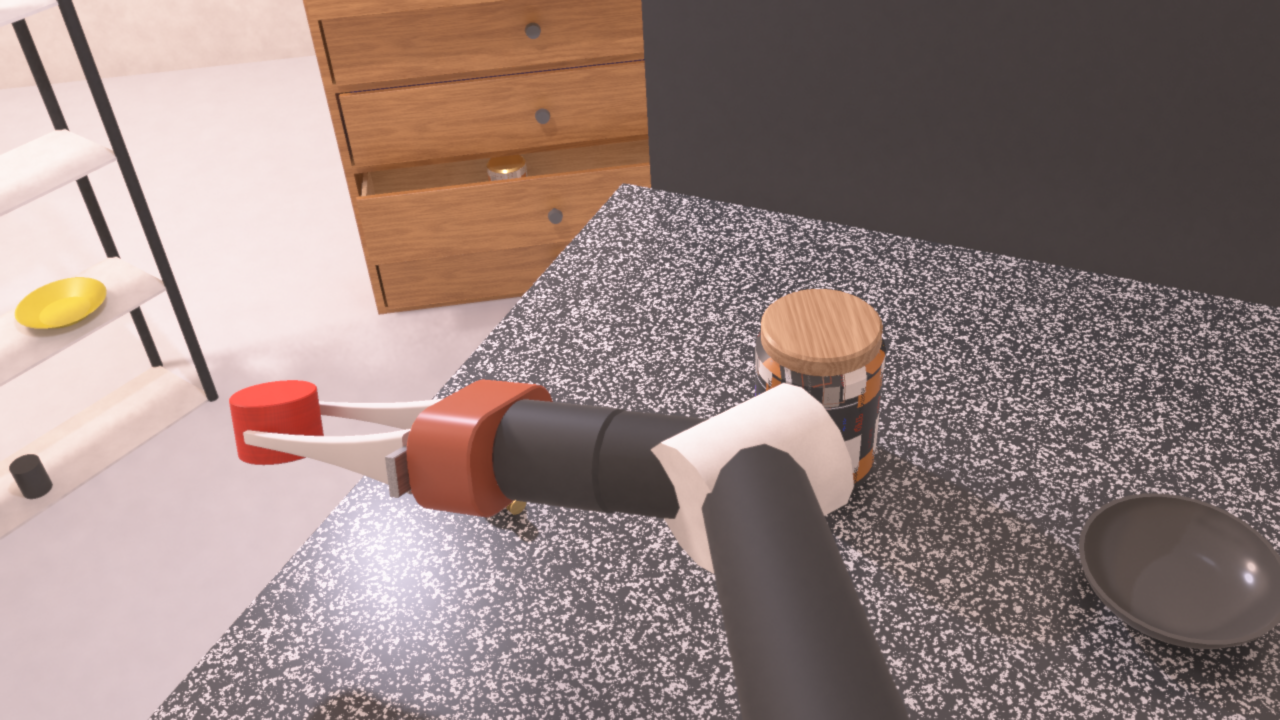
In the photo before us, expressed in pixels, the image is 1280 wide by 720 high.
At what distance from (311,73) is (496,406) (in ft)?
9.433

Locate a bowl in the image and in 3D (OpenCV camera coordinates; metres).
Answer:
(1182, 570), at (0.344, 0.134, 0.733)

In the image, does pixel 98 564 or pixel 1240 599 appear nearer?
pixel 1240 599

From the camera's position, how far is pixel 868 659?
37.4 centimetres

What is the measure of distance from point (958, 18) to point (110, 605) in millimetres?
1484

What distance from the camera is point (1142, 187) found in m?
1.023

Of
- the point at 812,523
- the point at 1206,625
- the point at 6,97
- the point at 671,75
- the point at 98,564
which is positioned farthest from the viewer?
the point at 6,97

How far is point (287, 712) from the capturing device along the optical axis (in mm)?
689

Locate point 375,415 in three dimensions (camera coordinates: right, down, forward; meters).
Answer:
(-0.158, 0.033, 0.691)

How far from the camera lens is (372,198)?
2.048m

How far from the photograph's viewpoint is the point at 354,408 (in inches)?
27.41

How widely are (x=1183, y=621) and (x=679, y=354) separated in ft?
1.354

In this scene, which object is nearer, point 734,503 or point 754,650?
point 754,650

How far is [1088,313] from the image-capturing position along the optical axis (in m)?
0.950

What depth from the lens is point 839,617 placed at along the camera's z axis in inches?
15.56

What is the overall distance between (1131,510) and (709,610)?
283mm

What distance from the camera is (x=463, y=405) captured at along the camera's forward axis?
60.9 centimetres

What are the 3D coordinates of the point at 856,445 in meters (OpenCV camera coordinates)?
(0.145, 0.057, 0.772)
